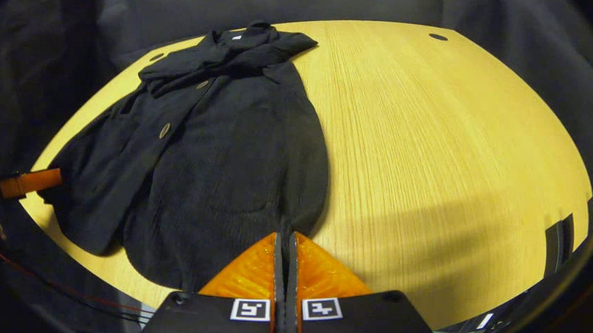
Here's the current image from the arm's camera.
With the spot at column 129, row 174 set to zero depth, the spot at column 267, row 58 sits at 12 centimeters.
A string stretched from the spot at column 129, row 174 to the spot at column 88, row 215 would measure 8 centimeters.
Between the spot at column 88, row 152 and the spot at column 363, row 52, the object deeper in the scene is the spot at column 363, row 52.
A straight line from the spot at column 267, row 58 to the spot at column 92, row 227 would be 37 centimeters long.
